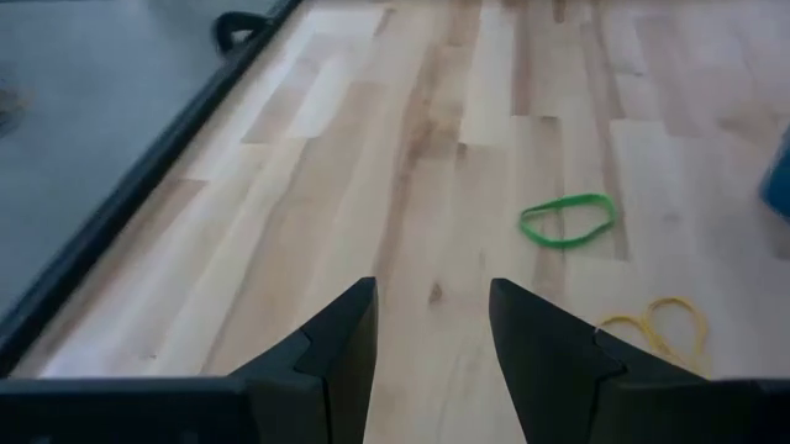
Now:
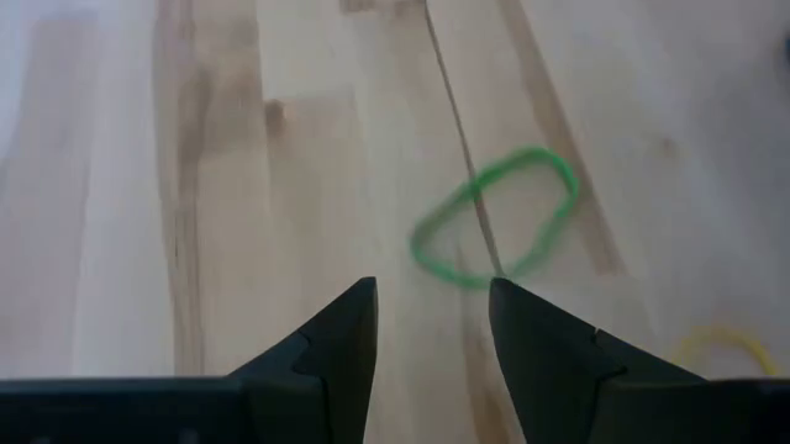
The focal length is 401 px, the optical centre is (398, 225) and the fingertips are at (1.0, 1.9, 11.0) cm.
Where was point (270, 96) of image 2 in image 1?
[462, 141]
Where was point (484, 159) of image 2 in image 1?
[569, 193]
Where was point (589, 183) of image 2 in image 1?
[623, 218]
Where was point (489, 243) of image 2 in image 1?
[560, 229]
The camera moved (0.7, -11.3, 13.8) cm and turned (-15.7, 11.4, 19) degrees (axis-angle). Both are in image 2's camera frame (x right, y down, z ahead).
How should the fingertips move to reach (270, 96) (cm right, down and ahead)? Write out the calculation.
Match in image 1: (462, 141)
Lens distortion: small
With the camera's turn undone = (462, 141) rotated by (15.7, -11.4, -19) degrees = (332, 14)
Disparity in y = 14 - 96 = -82 px
Pixels from centre = 14 - 225 = -211 px
Depth = (focal length * move down - pixels from centre * move ahead) / disparity = (401 * (-11.3) - (-211) * 13.8) / (-82) = (-4531.3 - (-2911.8)) / (-82) = -1619.5 / (-82) = 19.8 cm
Right of the camera = (x - centre x) * depth / focal length = (270 - 398) * 19.8 / 401 = -6.3 cm
Down from the camera = (y - centre y) * depth / focal length = (96 - 225) * 19.8 / 401 = -6.4 cm
From the fingertips = (right, down, depth) - fingertips = (-6.3, -6.4, 19.8) - (1.0, 1.9, 11.0) = (-7.3, -8.3, 8.8) cm
Would closing now pinch that exact spot? no
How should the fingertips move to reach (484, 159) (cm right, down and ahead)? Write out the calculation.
Match in image 1: (569, 193)
Lens distortion: small
With the camera's turn undone = (569, 193) rotated by (15.7, -11.4, -19) degrees = (453, 41)
Disparity in y = 41 - 159 = -118 px
Pixels from centre = 41 - 225 = -184 px
Depth = (focal length * move down - pixels from centre * move ahead) / disparity = (401 * (-11.3) - (-184) * 13.8) / (-118) = (-4531.3 - (-2539.2)) / (-118) = -1992.1 / (-118) = 16.9 cm
Right of the camera = (x - centre x) * depth / focal length = (484 - 398) * 16.9 / 401 = 3.6 cm
Down from the camera = (y - centre y) * depth / focal length = (159 - 225) * 16.9 / 401 = -2.8 cm
From the fingertips = (right, down, depth) - fingertips = (3.6, -2.8, 16.9) - (1.0, 1.9, 11.0) = (2.6, -4.7, 5.9) cm
Would closing now pinch that exact spot? no
